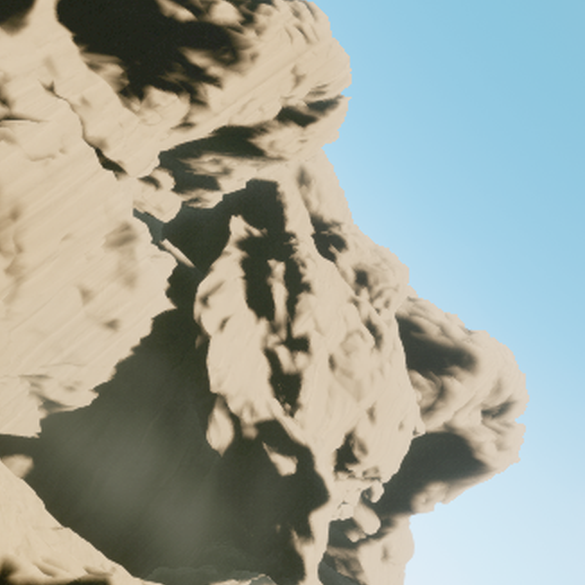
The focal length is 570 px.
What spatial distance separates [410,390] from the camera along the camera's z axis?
57766 mm

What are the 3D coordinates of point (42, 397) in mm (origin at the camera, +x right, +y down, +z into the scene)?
(-15186, 6135, 36457)

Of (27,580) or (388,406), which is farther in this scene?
(388,406)

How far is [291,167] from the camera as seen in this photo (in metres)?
66.2

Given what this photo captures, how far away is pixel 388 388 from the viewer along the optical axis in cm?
5301

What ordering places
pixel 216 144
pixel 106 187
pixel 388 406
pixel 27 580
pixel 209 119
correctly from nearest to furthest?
pixel 27 580
pixel 106 187
pixel 209 119
pixel 216 144
pixel 388 406

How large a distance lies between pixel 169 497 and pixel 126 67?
92.2 ft

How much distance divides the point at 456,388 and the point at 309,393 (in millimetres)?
32325

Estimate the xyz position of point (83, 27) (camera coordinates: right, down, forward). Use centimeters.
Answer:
(-1260, -1606, 3331)

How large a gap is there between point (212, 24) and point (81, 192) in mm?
13879

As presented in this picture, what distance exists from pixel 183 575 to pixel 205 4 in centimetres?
4818

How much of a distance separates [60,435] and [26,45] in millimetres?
23758

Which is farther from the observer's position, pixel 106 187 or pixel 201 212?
pixel 201 212

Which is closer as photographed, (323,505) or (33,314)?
(33,314)

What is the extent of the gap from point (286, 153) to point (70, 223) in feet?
62.9

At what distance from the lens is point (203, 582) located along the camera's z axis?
182ft

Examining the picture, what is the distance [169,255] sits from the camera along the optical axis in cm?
4652

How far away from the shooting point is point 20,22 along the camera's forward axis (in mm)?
30435

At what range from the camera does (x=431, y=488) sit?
273 ft

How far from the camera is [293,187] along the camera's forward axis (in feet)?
215

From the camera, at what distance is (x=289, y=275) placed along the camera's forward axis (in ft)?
176

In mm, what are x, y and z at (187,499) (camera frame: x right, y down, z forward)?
(-6926, 13501, 40468)

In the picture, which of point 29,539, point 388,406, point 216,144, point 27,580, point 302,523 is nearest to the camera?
point 27,580
